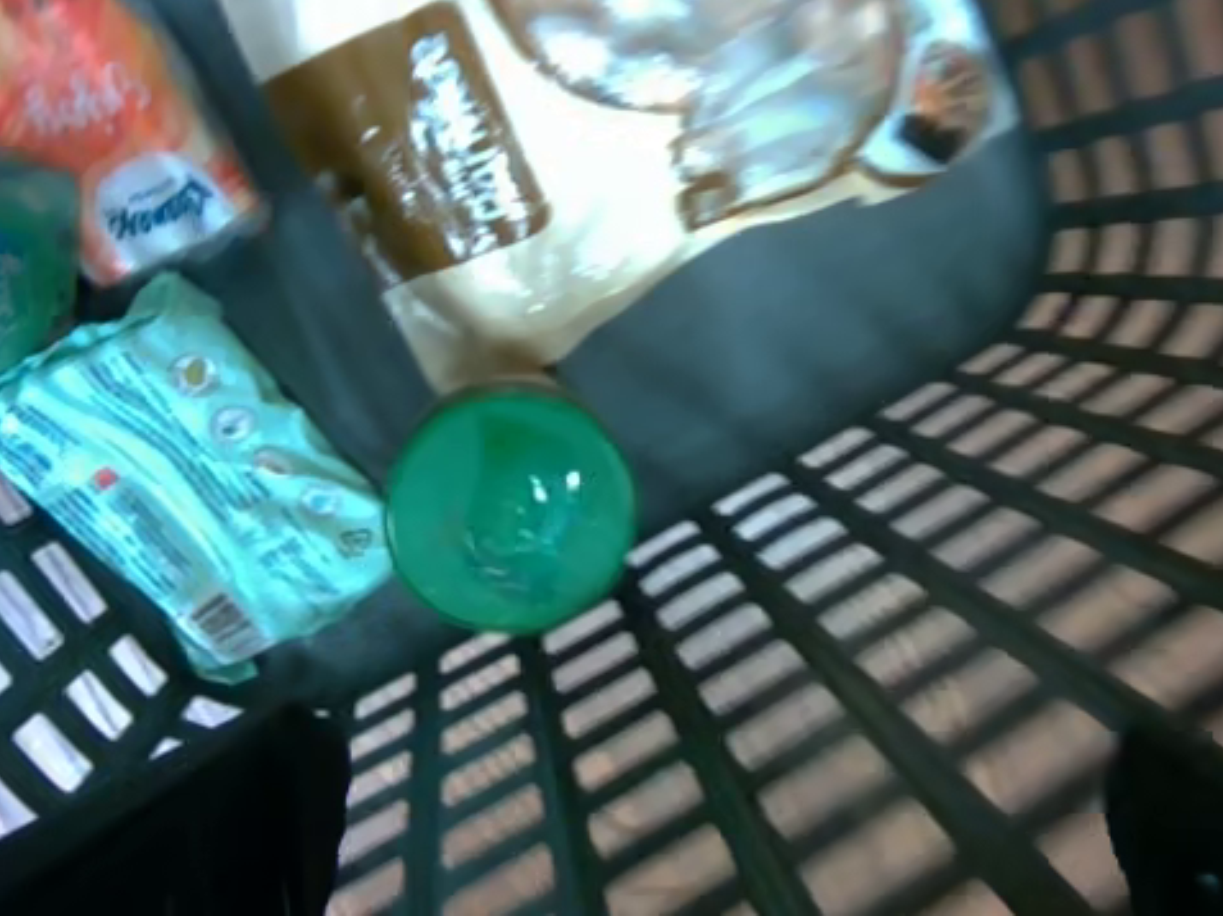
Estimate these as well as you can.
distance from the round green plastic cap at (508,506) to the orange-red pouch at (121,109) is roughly fifteen centimetres
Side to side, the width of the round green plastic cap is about six centimetres.
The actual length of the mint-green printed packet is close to eleven centimetres.
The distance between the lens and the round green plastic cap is twenty-two centimetres.
